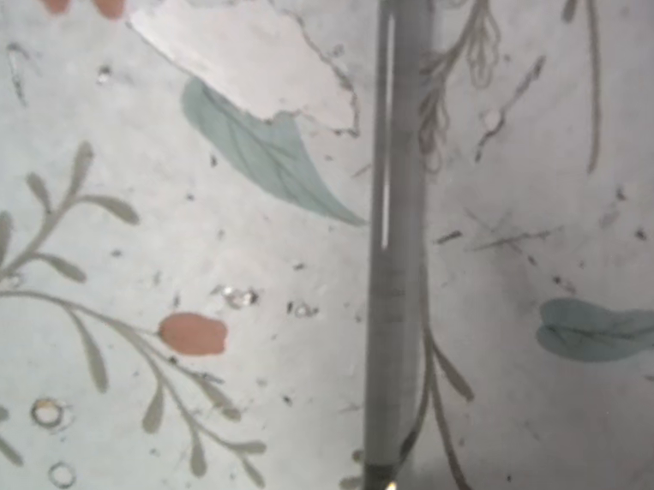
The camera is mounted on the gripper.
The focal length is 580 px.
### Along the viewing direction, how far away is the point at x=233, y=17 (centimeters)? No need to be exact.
8

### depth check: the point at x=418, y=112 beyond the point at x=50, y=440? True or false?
False

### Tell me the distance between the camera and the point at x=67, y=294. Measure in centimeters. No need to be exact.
10

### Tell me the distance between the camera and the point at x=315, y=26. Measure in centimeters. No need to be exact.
8

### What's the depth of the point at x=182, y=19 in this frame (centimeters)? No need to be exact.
9

